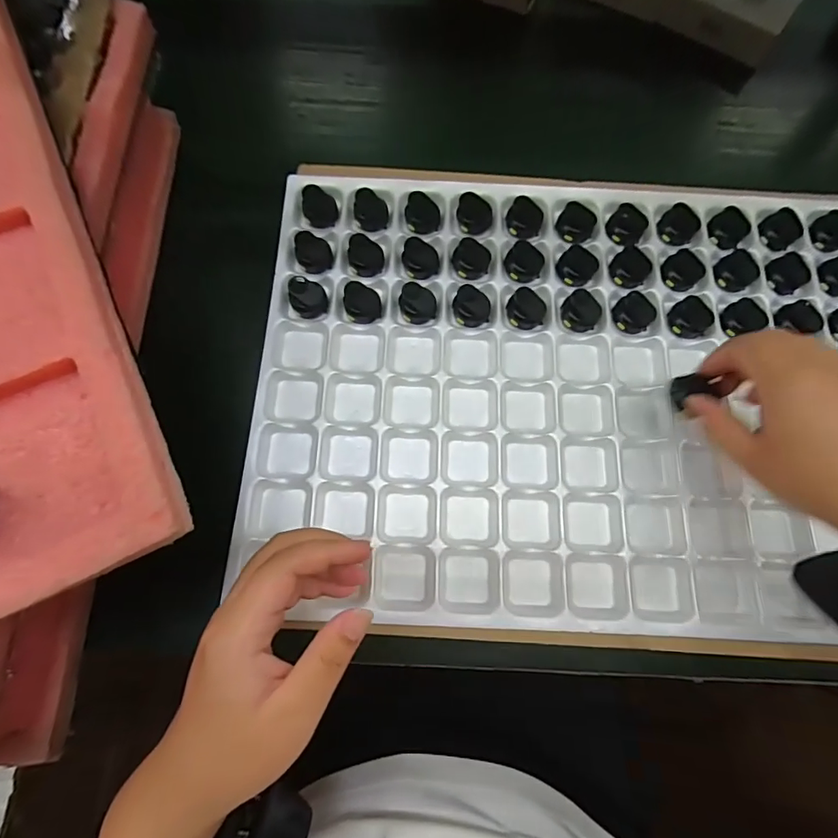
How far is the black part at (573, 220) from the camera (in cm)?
39.5
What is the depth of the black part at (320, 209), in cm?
39.8
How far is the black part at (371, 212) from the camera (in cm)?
39.9
